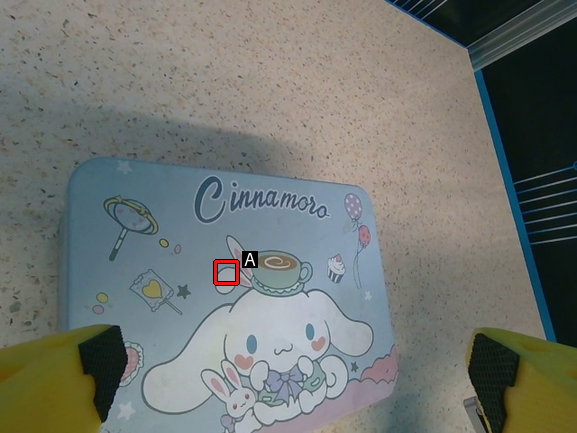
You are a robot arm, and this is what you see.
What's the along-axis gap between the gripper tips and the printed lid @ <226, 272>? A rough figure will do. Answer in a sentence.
The approach depth from the fingertips to the printed lid @ <226, 272> is about 6 cm.
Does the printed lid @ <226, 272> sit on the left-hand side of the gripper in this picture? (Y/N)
Y.
